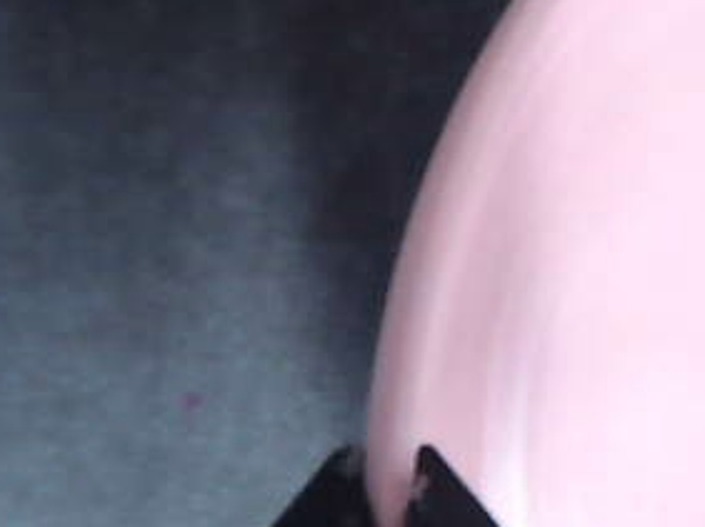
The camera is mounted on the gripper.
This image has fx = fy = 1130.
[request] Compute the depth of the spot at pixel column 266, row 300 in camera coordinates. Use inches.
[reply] about 8.5 inches
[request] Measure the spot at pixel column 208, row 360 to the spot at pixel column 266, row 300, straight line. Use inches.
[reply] about 0.6 inches
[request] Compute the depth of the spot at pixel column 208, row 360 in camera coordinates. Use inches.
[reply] about 8.4 inches
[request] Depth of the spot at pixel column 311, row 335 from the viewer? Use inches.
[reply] about 8.6 inches
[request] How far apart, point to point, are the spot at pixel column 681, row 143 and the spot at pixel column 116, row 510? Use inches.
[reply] about 4.9 inches
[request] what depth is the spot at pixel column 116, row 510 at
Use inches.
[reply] about 8.2 inches
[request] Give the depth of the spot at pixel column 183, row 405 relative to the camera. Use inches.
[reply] about 8.3 inches
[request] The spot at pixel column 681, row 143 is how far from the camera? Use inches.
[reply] about 5.6 inches
